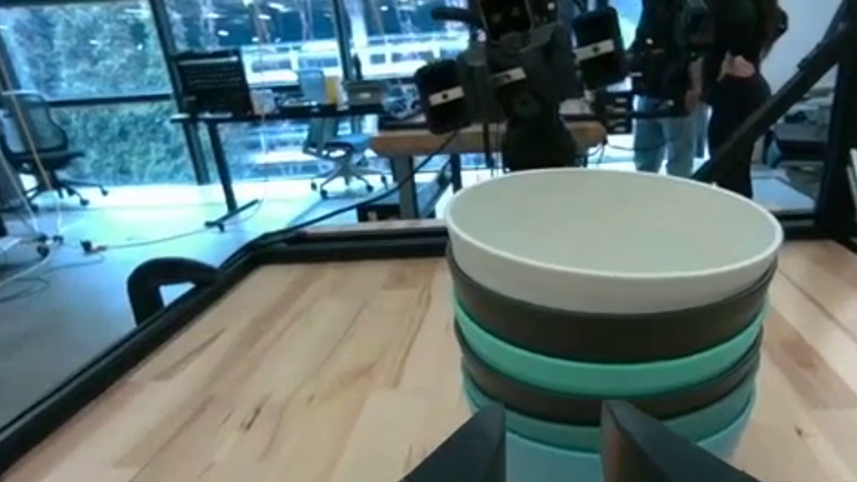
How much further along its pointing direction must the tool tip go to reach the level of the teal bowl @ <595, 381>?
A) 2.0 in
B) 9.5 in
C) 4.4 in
C
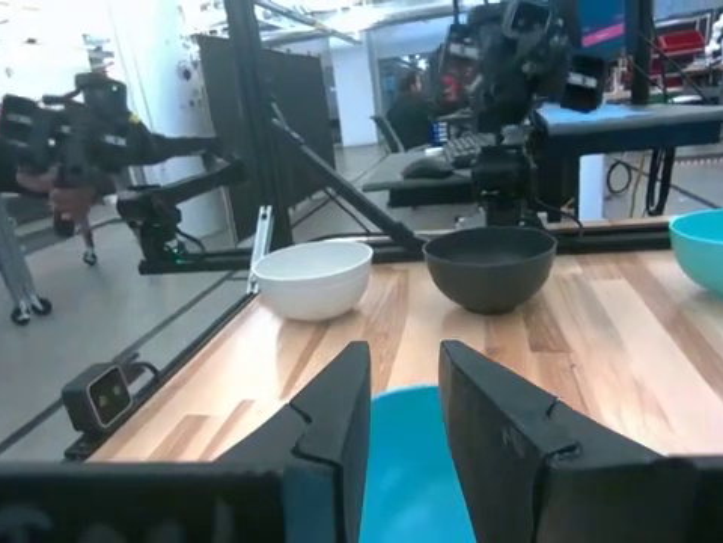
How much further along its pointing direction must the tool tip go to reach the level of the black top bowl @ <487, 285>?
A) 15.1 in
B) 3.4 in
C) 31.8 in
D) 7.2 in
A
